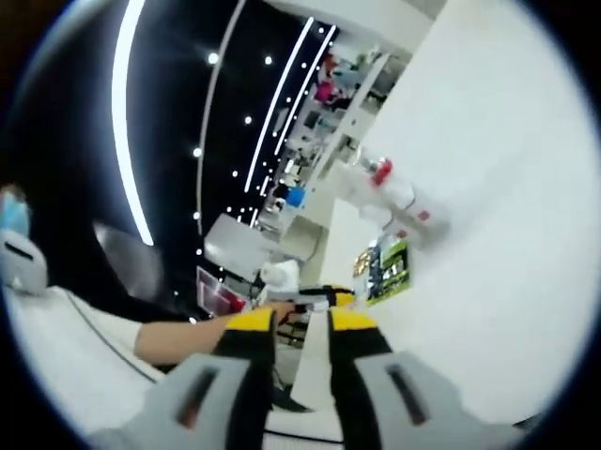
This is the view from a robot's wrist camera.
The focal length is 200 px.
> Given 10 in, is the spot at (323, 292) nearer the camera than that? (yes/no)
No
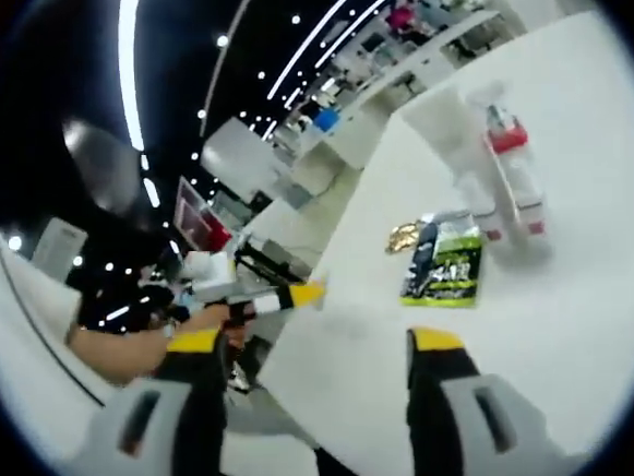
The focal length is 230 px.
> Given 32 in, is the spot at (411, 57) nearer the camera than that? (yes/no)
No
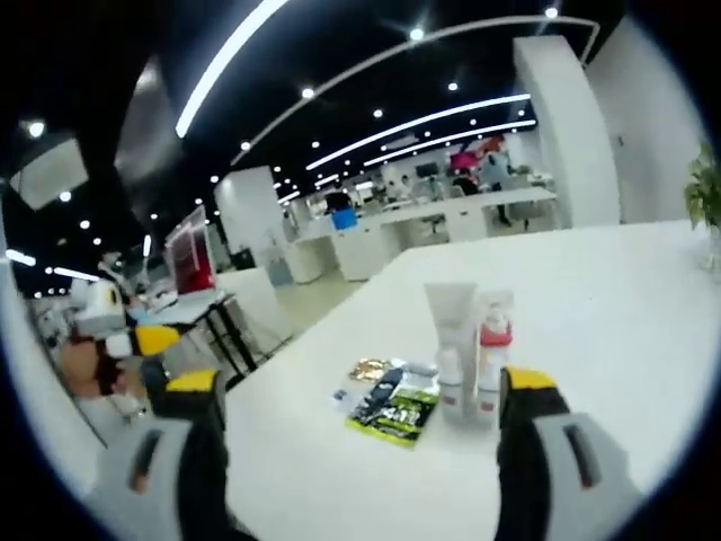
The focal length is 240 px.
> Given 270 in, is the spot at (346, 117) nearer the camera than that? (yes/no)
Yes
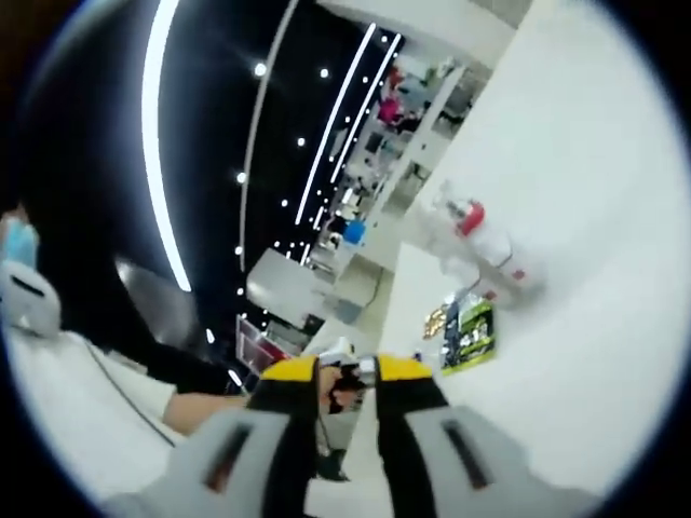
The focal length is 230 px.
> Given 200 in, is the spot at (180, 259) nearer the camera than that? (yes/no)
Yes
